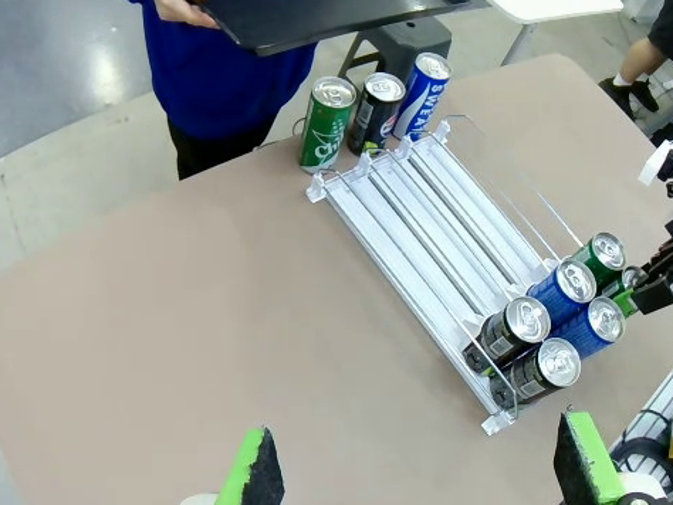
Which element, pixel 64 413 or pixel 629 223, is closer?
pixel 64 413

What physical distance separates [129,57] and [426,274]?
1.830 metres

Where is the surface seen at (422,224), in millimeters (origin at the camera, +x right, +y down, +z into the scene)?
(113, -37, 672)

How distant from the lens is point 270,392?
535 millimetres

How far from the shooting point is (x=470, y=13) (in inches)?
99.61

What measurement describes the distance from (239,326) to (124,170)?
131.5 centimetres

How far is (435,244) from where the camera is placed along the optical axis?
0.660 metres

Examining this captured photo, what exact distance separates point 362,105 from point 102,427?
492 millimetres

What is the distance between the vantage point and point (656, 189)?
84.1cm

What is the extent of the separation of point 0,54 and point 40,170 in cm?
79.0

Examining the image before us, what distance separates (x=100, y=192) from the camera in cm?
160.4

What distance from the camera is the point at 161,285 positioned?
0.568 metres

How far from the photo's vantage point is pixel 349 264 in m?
0.627

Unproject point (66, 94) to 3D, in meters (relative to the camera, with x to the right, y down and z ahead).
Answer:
(-1.071, -0.634, 1.778)

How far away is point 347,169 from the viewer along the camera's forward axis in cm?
69.7

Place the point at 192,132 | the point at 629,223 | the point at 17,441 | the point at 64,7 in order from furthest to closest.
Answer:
the point at 64,7 > the point at 192,132 > the point at 629,223 > the point at 17,441

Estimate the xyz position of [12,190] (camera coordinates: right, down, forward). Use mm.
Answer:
(-1130, -231, 1539)

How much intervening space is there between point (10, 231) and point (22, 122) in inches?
19.35

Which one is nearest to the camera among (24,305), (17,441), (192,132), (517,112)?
(17,441)

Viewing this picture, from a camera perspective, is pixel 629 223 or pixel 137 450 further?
pixel 629 223

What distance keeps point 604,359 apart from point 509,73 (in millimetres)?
555

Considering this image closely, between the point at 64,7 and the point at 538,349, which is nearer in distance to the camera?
the point at 538,349

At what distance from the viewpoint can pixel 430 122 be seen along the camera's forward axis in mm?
777
